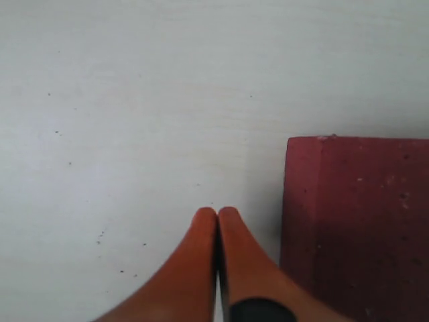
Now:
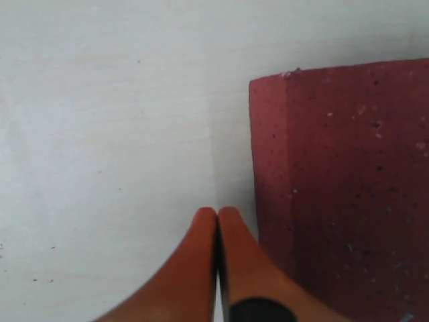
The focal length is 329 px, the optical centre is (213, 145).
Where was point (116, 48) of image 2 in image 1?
[234, 82]
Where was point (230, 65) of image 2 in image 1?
[329, 111]
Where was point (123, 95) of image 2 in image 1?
[231, 122]
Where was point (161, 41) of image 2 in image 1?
[272, 82]
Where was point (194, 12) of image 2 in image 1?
[305, 62]
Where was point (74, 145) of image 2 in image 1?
[182, 157]
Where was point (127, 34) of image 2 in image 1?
[245, 72]
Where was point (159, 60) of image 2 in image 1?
[268, 97]
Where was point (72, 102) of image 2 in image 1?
[188, 120]
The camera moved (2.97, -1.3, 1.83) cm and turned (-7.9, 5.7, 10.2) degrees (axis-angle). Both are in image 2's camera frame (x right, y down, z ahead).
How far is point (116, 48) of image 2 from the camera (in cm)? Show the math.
Same point in image 1: (234, 82)
Lens distortion: small
With the camera's turn undone = (234, 82) rotated by (7.9, -5.7, -10.2) degrees = (185, 34)
Parallax in x = 185 - 116 = 69 px
Pixels from centre = 185 - 213 = -28 px
Depth = (focal length * move right - pixels from centre * move ahead) / parallax = (329 * 2.97 - (-28) * 1.83) / 69 = (977.13 - (-51.24)) / 69 = 1028.37 / 69 = 14.9 cm
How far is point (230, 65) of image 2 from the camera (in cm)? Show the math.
Same point in image 1: (329, 111)
Lens distortion: small
With the camera's turn undone = (329, 111) rotated by (7.9, -5.7, -10.2) degrees = (284, 49)
Parallax in x = 284 - 230 = 54 px
Pixels from centre = 284 - 213 = 71 px
Depth = (focal length * move right - pixels from centre * move ahead) / parallax = (329 * 2.97 - 71 * 1.83) / 54 = (977.13 - 129.93) / 54 = 847.2 / 54 = 15.7 cm
